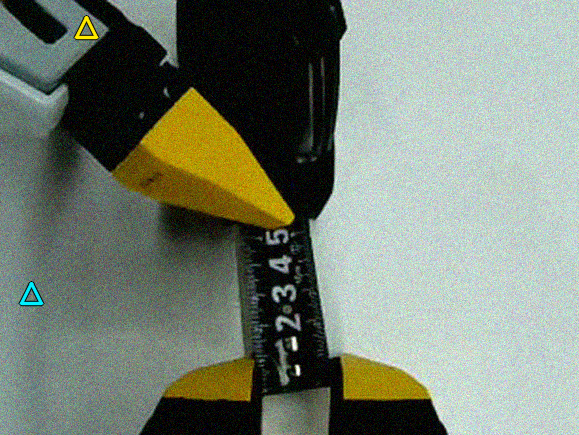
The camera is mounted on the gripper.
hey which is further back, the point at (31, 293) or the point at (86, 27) point at (31, 293)
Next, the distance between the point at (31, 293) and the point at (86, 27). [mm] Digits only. 113
